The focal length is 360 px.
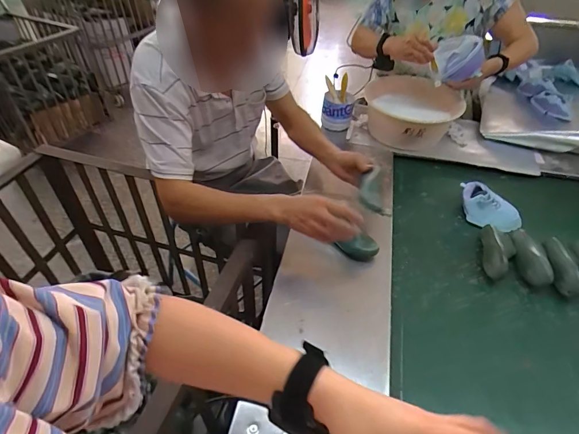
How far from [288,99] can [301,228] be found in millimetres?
438

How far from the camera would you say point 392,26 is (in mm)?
1260

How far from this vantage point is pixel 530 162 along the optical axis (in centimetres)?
112.7

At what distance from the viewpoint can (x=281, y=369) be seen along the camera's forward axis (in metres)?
0.303

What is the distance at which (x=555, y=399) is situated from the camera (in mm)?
679

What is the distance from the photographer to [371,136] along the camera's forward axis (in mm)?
1214

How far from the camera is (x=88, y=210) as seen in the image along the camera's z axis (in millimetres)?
1154

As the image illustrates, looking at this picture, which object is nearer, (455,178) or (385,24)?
(455,178)

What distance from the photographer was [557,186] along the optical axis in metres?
1.089

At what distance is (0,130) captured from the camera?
218.8cm

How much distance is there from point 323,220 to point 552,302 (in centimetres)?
55.1

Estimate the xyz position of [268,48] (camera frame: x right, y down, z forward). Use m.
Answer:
(-0.073, -0.589, 1.274)

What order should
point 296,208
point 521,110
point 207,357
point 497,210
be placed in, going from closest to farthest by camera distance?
point 207,357, point 296,208, point 497,210, point 521,110

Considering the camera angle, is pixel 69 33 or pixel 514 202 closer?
pixel 514 202

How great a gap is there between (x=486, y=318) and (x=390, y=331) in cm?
21.6

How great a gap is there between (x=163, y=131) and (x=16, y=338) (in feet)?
1.936

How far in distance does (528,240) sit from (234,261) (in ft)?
2.303

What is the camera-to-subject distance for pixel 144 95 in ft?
2.449

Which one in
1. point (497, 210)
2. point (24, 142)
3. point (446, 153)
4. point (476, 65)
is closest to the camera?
point (497, 210)

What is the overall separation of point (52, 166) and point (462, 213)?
1147 millimetres

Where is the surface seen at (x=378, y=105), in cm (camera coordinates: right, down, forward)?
(28.8, -36.1, 118.4)

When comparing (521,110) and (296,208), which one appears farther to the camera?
(521,110)

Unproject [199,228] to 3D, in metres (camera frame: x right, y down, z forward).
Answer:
(-0.255, 0.032, 1.029)
